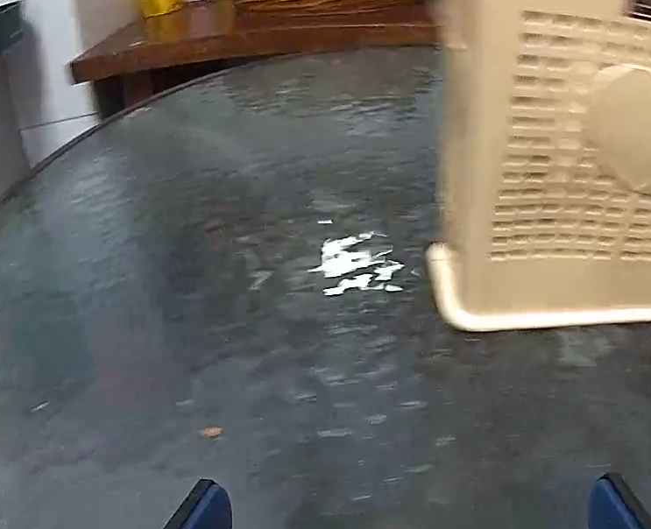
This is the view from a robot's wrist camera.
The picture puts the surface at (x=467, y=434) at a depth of 183 mm.
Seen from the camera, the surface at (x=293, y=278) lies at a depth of 263 mm.
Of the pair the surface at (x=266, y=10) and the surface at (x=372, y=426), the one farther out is the surface at (x=266, y=10).
